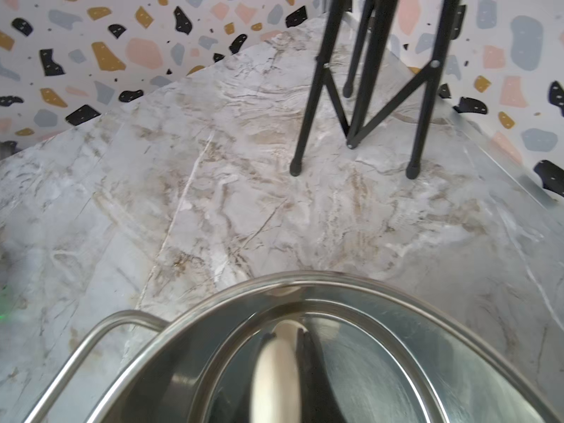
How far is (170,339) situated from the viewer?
0.137 metres

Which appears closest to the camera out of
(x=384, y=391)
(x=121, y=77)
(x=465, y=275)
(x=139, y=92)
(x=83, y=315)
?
(x=384, y=391)

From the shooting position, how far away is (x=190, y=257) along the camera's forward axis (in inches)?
12.82

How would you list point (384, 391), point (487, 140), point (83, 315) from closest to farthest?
point (384, 391) → point (83, 315) → point (487, 140)

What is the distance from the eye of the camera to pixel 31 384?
0.288 meters

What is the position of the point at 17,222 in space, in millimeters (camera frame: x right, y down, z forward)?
(-407, 15, 377)

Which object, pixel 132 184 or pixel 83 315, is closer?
pixel 83 315

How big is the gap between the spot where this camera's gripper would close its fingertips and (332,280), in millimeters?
52

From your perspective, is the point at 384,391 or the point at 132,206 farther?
the point at 132,206

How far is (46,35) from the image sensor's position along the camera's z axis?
384mm

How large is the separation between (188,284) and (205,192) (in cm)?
12.4

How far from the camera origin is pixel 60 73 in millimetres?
426

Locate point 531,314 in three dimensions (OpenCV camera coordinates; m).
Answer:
(0.282, 0.109, 0.261)

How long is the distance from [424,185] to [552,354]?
8.43 inches

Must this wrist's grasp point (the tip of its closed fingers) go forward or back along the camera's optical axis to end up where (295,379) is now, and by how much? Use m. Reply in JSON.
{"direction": "back", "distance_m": 0.024}

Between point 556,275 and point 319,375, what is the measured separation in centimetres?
30.1

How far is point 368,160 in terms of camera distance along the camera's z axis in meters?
0.355

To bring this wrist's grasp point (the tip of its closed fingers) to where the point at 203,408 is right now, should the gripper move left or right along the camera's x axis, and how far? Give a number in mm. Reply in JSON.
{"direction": "left", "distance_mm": 87}

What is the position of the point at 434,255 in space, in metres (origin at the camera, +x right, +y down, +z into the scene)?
(0.193, 0.052, 0.295)

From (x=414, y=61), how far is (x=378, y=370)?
47.3 cm

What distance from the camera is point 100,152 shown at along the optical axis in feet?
1.356

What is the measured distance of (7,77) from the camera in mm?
399

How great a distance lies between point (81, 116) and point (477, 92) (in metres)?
0.719

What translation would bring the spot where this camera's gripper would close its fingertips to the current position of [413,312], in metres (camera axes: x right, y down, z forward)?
(0.068, 0.001, 0.032)

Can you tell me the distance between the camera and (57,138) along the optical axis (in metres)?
0.438

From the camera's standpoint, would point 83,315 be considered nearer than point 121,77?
Yes

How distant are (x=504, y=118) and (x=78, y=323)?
25.26 inches
